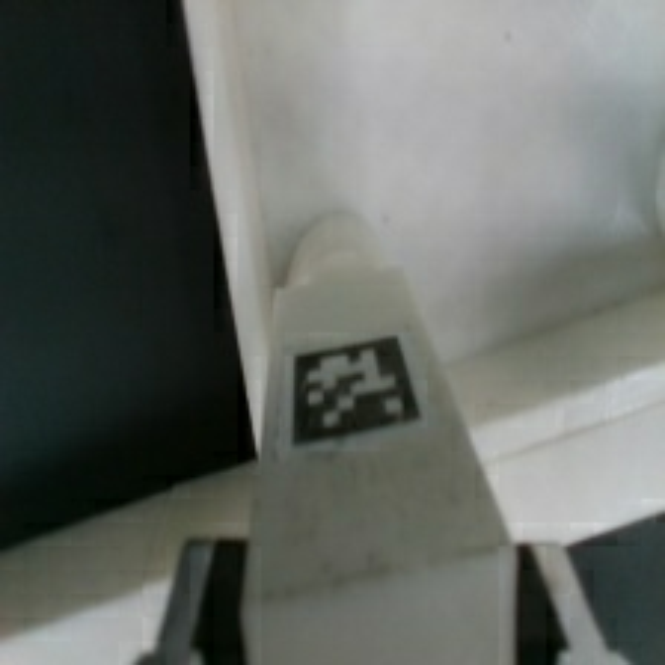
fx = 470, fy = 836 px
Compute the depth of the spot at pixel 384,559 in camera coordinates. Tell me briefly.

5.5 centimeters or so.

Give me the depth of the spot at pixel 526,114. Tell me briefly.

About 13.6 centimeters.

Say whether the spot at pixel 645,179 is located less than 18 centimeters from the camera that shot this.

Yes

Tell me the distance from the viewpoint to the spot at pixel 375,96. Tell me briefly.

Its depth is about 13.3 centimeters.

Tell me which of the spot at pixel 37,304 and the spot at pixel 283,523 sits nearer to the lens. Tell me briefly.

The spot at pixel 283,523 is closer to the camera.

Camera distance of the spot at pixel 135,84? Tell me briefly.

The depth is 13.2 centimeters.

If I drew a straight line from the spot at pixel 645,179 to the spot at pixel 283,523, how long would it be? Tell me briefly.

It comes to 13.4 centimeters.

